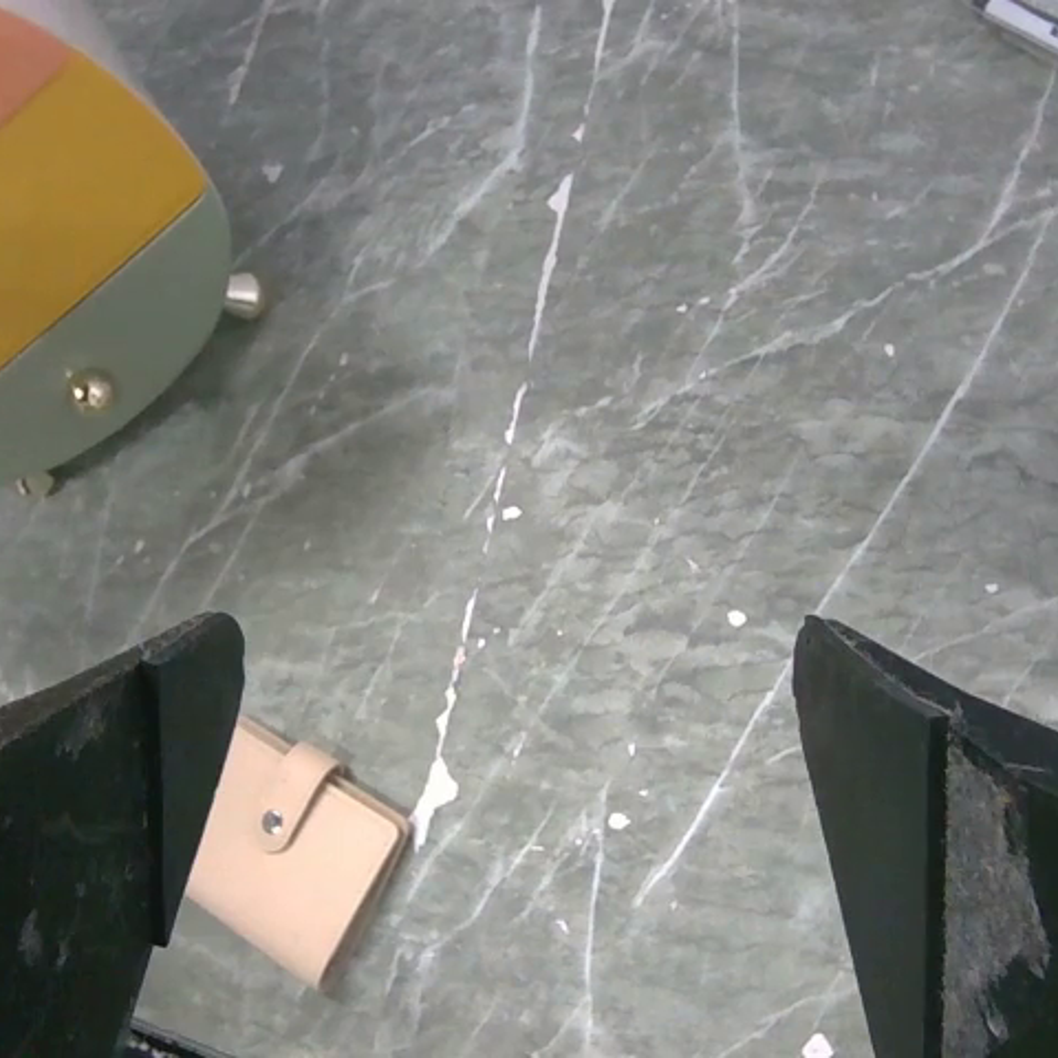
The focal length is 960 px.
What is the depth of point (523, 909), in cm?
38.7
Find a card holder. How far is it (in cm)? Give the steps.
Location: (303, 838)
Opposite edges: (242, 936), (334, 761)
Apparent size = sqrt((334 - 242)**2 + (936 - 761)**2) = 198 px
Actual size ~ 8.2 cm
Distance from the camera = focal length * actual size / apparent size = 960 * 8.2 / 198 = 39.8 cm
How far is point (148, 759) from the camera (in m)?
0.117
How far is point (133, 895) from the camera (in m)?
0.112
